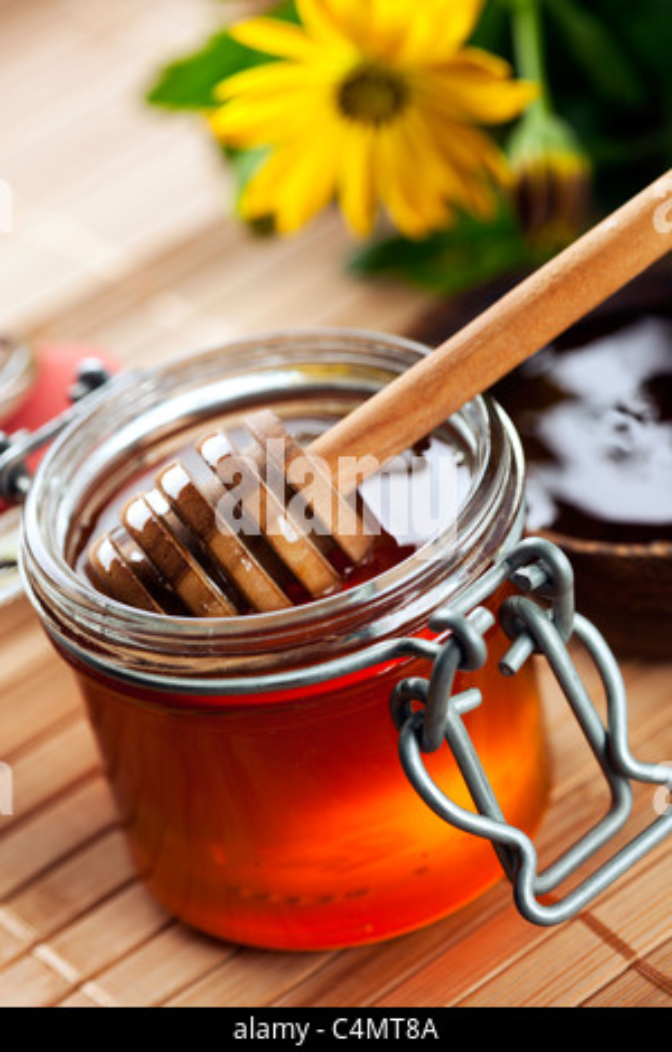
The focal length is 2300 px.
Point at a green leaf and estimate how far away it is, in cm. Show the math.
Pixel: (451, 256)
Edge pixels: (352, 269), (536, 254)
Apparent size = sqrt((536 - 352)^2 + (269 - 254)^2) = 185 px
True size ≈ 4.3 cm
Depth = focal length * true size / apparent size = 2300 * 4.3 / 185 = 53.5 cm
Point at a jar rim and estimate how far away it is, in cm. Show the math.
Pixel: (301, 621)
Edge pixels: (23, 576), (520, 473)
Apparent size = sqrt((520 - 23)^2 + (576 - 473)^2) = 508 px
True size ≈ 8.3 cm
Depth = focal length * true size / apparent size = 2300 * 8.3 / 508 = 37.6 cm
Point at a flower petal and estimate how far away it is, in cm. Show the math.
Pixel: (269, 81)
Edge pixels: (216, 90), (325, 72)
Apparent size = sqrt((325 - 216)^2 + (90 - 72)^2) = 110 px
True size ≈ 2.3 cm
Depth = focal length * true size / apparent size = 2300 * 2.3 / 110 = 48.1 cm
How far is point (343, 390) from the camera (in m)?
0.425
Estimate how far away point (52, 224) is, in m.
0.599
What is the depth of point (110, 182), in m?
0.611
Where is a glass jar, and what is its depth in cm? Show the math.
Pixel: (283, 686)
Edge pixels: (202, 354), (355, 941)
Apparent size = sqrt((355 - 202)^2 + (941 - 354)^2) = 607 px
True size ≈ 10.2 cm
Depth = focal length * true size / apparent size = 2300 * 10.2 / 607 = 38.6 cm
